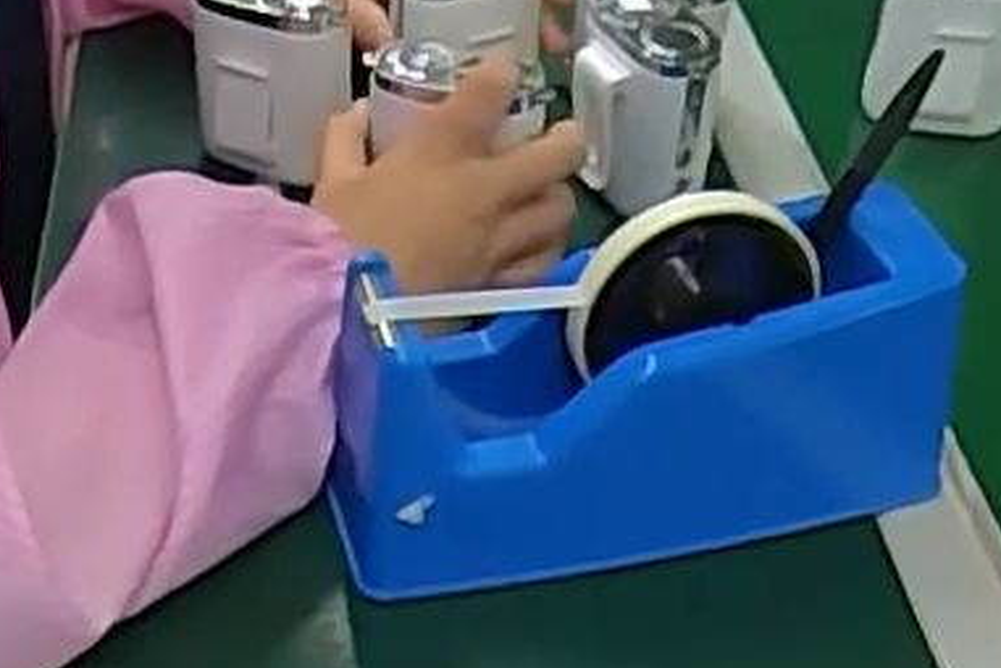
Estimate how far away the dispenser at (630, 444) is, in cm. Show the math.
Edges: (336, 444), (960, 343)
Real size ~ 20.6 cm
Apparent size = sqrt((960 - 336)**2 + (444 - 343)**2) = 632 px
Focal length ~ 1600 px
Distance from the camera = focal length * real size / apparent size = 1600 * 20.6 / 632 = 52.2 cm
